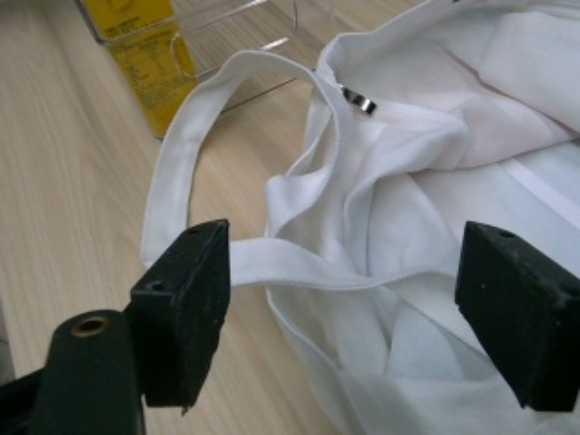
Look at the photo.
The distance separating the carton at column 144, row 49 and the crumpled white cloth bag at column 502, row 154 is roughly 21.7 cm.
Measured from the camera, the long strap at column 185, row 154 is 26.0 cm away.
The distance between the lens and the carton at column 144, row 49 is 22.8 cm.
Between the long strap at column 185, row 154 and pixel column 87, row 193, the distance is 6.9 cm.
The picture puts pixel column 200, row 352 at a depth of 7.8 cm.
Comparing how far the crumpled white cloth bag at column 502, row 154 and pixel column 203, row 151 are from the camera, the nearer is the crumpled white cloth bag at column 502, row 154.
The z-distance from the camera to pixel column 51, row 281 is 22.8 cm.
